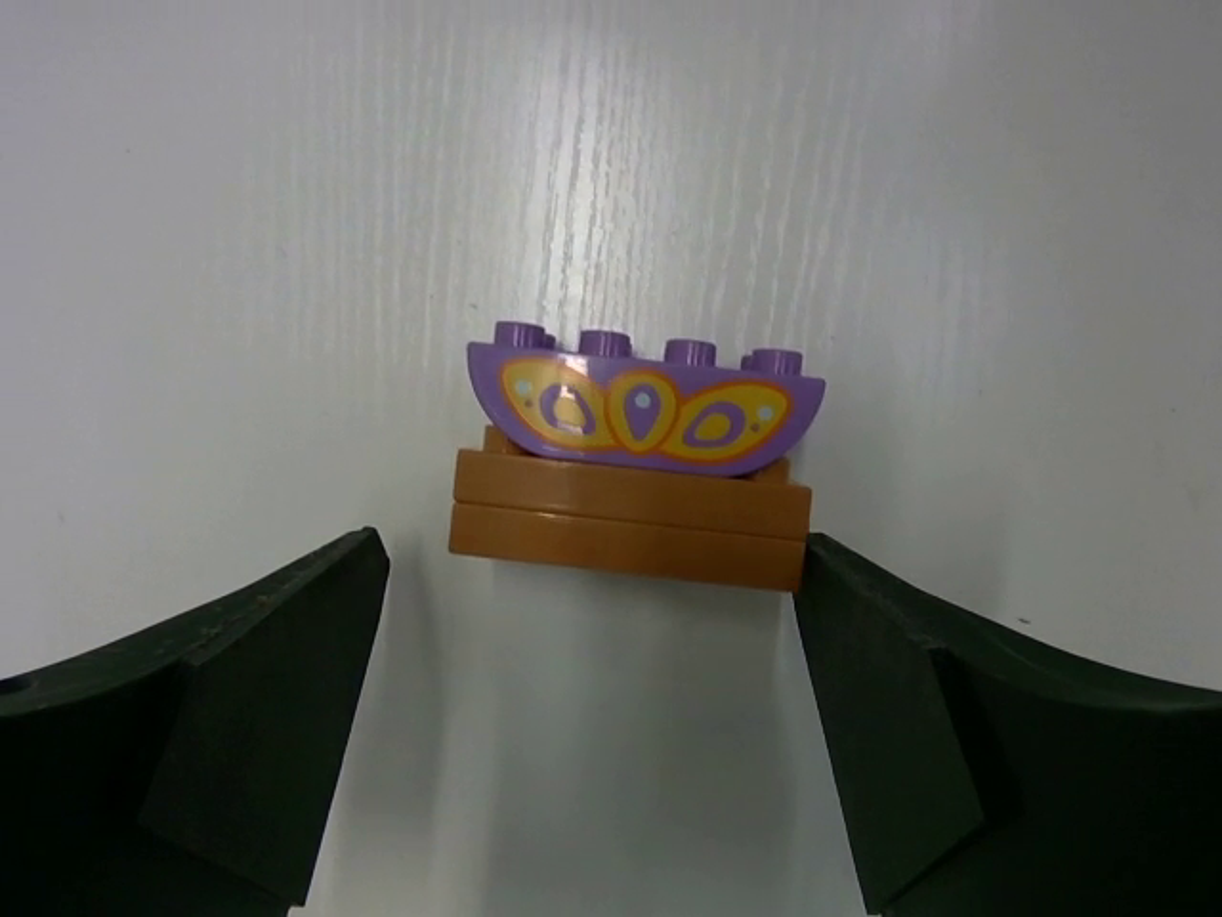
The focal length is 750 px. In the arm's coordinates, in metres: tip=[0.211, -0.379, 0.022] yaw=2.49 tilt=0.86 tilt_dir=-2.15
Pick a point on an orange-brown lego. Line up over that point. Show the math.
Orange-brown lego: at (631, 522)
Going straight down, the gripper lands at: (584, 552)
Error right in the image ≈ 0.010 m
Error up in the image ≈ 0.007 m
Image right, in the arm's axes = (cos(yaw), sin(yaw)) = (cos(2.49), sin(2.49)) = (-0.795, 0.606)
Image up, in the arm's axes = (-sin(yaw), cos(yaw)) = (-0.606, -0.795)
Move = error right * image right + error up * image up = 0.010 * (-0.795, 0.606) + 0.007 * (-0.606, -0.795) = (-0.012, 0.000) m
Goal = tip + move = (0.211, -0.379) + (-0.012, 0.000) = (0.199, -0.379) m
Distance to move = sqrt((-0.012)^2 + 0.000^2) = 0.012 m
Already lined up (within 0.02 m)? 0.012 < 0.02, so yes
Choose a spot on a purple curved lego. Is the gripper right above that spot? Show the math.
Purple curved lego: at (644, 400)
Going straight down, the gripper lands at: (584, 552)
Error right in the image ≈ 0.013 m
Error up in the image ≈ 0.029 m
Image right, in the arm's axes = (cos(yaw), sin(yaw)) = (cos(2.49), sin(2.49)) = (-0.795, 0.606)
Image up, in the arm's axes = (-sin(yaw), cos(yaw)) = (-0.606, -0.795)
Move = error right * image right + error up * image up = 0.013 * (-0.795, 0.606) + 0.029 * (-0.606, -0.795) = (-0.028, -0.015) m
Goal = tip + move = (0.211, -0.379) + (-0.028, -0.015) = (0.183, -0.394) m
Distance to move = sqrt((-0.028)^2 + (-0.015)^2) = 0.032 m
Lined up (within 0.02 m)? 0.032 >= 0.02, so no
